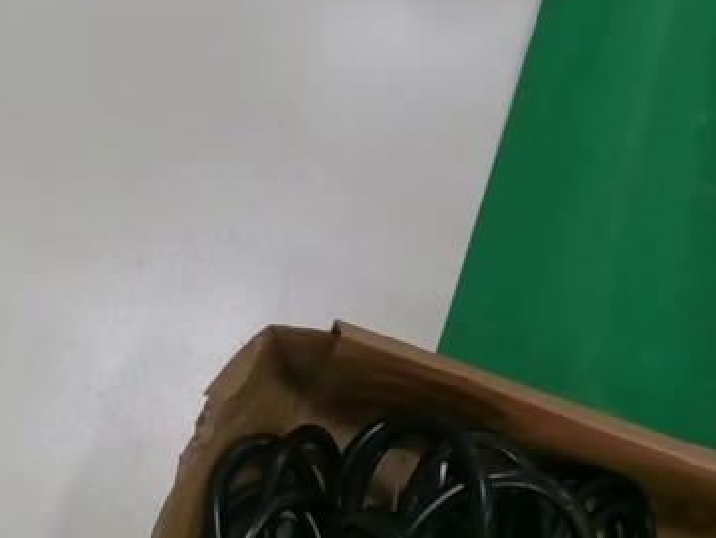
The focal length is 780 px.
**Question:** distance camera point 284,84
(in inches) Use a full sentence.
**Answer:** Along the camera's viewing axis, point 284,84 is 13.9in out.

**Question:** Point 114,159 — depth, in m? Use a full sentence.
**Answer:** The estimated depth of point 114,159 from the camera is 0.322m.

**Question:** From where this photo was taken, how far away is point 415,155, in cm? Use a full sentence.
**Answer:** Point 415,155 is at a depth of 35.3cm.

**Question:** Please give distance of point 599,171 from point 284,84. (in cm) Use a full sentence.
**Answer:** Point 599,171 and point 284,84 are 14.7cm apart.

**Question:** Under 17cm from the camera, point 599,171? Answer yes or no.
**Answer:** No

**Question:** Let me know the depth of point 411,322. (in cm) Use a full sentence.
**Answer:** The distance between the lens and point 411,322 is 32.0cm.

